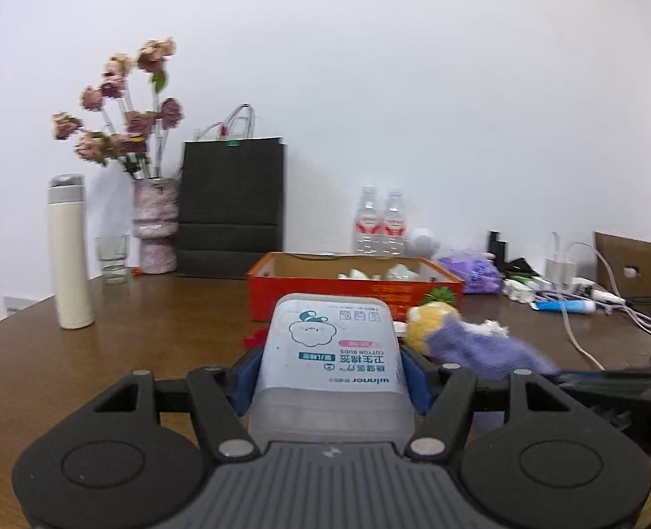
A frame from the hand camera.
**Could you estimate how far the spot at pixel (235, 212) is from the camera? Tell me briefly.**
Roughly 71.6 cm.

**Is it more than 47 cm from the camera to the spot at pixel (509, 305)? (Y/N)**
Y.

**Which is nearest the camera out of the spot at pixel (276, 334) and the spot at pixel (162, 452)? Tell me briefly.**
The spot at pixel (162, 452), by the look of it.

